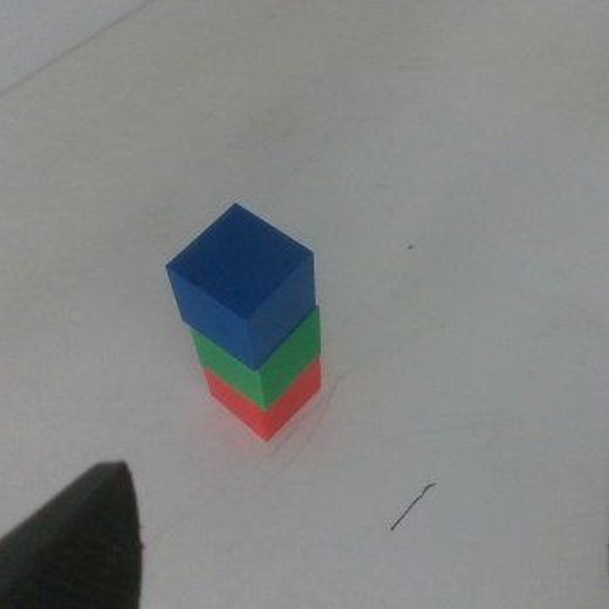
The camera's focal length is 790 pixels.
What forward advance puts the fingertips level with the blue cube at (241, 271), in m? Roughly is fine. 0.27 m
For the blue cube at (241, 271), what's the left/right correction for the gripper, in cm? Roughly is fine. 6 cm left
